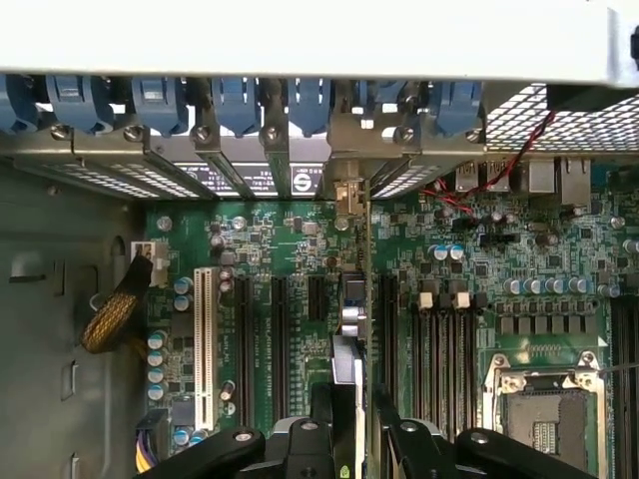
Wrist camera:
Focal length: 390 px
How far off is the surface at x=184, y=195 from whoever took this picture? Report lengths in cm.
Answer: About 20 cm
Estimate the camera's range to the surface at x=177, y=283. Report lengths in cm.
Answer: About 22 cm
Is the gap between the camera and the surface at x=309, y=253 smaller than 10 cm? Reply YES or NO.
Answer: NO
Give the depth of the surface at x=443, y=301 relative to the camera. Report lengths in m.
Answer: About 0.21 m
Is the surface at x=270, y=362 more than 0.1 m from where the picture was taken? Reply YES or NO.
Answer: YES
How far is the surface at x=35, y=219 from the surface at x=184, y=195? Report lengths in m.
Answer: About 0.07 m
